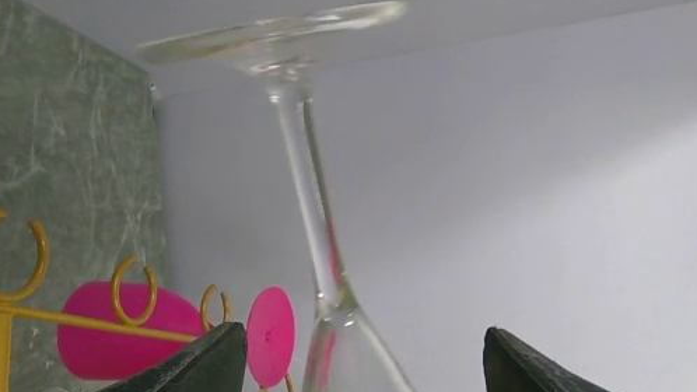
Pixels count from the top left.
### From where this photo was taken, how far away is the stem @ x=333, y=293?
About 17.4 cm

### How should I move, left or right, to get my gripper in line with the stem @ x=333, y=293?
Left

